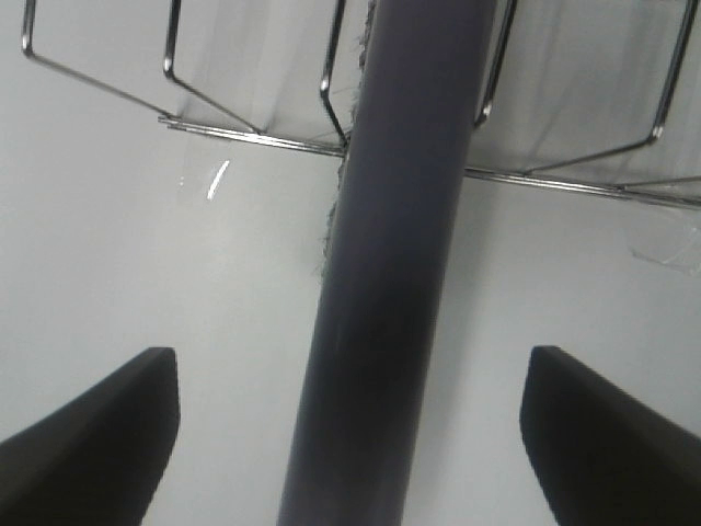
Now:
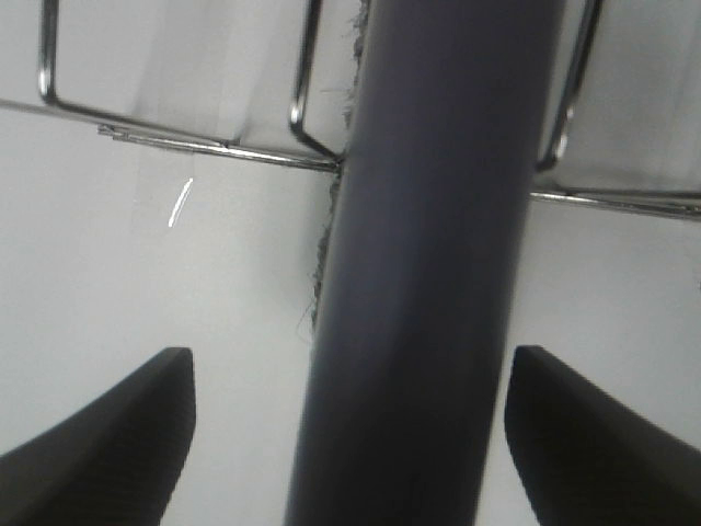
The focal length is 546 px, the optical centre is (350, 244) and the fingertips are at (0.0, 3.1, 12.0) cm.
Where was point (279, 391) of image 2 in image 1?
[293, 337]
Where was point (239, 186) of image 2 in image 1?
[265, 168]
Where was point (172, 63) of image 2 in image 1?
[218, 65]
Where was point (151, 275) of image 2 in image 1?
[192, 240]
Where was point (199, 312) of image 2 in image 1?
[230, 272]
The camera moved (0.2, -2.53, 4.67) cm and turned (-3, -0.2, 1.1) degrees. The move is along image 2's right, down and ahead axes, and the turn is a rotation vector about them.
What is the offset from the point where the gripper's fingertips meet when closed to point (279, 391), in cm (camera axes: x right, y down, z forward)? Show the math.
Match in image 1: (293, 337)
Lens distortion: small
Corrected for the turn = (293, 337) rotated by (3, 0.2, -1.1) degrees = (297, 309)
Disparity in y = 309 - 391 = -82 px
Pixels from centre = 309 - 244 = 65 px
Depth = (focal length * move down - pixels from centre * move ahead) / disparity = (546 * (-2.53) - 65 * 4.67) / (-82) = (-1381.38 - 303.55) / (-82) = -1684.93 / (-82) = 20.5 cm
Right of the camera = (x - centre x) * depth / focal length = (279 - 350) * 20.5 / 546 = -2.7 cm
Down from the camera = (y - centre y) * depth / focal length = (391 - 244) * 20.5 / 546 = 5.5 cm
From the fingertips = (right, down, depth) - fingertips = (-2.7, 5.5, 20.5) - (0.0, 3.1, 12.0) = (-2.7, 2.4, 8.5) cm
Between the fingers? no
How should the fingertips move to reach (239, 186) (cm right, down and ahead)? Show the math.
Match in image 1: (265, 168)
Lens distortion: small
Corrected for the turn = (265, 168) rotated by (3, 0.2, -1.1) degrees = (264, 140)
Disparity in y = 140 - 186 = -46 px
Pixels from centre = 140 - 244 = -104 px
Depth = (focal length * move down - pixels from centre * move ahead) / disparity = (546 * (-2.53) - (-104) * 4.67) / (-46) = (-1381.38 - (-485.68)) / (-46) = -895.7 / (-46) = 19.5 cm
Right of the camera = (x - centre x) * depth / focal length = (239 - 350) * 19.5 / 546 = -4.0 cm
Down from the camera = (y - centre y) * depth / focal length = (186 - 244) * 19.5 / 546 = -2.1 cm
From the fingertips = (right, down, depth) - fingertips = (-4.0, -2.1, 19.5) - (0.0, 3.1, 12.0) = (-4.0, -5.2, 7.5) cm
Between the fingers? no
